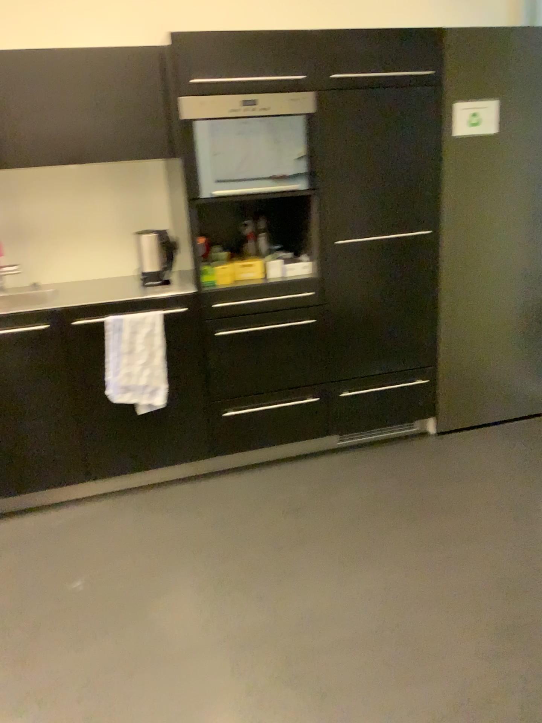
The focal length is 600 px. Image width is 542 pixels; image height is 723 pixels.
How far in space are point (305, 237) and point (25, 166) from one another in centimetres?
121

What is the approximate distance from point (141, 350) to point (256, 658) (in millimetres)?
1282

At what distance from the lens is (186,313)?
2.58 m

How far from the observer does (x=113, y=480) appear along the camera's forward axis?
8.87 ft

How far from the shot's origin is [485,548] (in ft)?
7.23

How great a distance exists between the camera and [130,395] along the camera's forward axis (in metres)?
2.54

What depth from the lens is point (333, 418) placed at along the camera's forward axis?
9.65 ft

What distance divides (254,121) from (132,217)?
0.86 m

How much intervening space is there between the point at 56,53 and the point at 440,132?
5.42 feet

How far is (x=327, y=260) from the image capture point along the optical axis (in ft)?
8.87

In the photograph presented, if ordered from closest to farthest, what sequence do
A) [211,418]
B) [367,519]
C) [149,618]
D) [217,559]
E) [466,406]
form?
[149,618], [217,559], [367,519], [211,418], [466,406]

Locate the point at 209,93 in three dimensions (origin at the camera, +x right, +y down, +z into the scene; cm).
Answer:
(-24, -102, 236)

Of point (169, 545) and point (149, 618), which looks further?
point (169, 545)

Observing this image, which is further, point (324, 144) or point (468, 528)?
point (324, 144)

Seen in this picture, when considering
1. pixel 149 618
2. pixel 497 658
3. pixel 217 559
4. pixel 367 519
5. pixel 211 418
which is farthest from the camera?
pixel 211 418

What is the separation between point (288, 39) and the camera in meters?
2.40

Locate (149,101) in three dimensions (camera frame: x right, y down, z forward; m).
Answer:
(-0.50, -1.06, 2.52)

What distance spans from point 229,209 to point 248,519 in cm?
159

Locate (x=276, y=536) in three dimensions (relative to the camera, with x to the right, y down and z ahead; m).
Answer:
(0.03, 0.72, 2.36)

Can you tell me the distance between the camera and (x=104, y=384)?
2.51 meters

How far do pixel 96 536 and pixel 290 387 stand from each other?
106 centimetres

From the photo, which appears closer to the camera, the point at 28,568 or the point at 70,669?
the point at 70,669

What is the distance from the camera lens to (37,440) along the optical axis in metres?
2.53
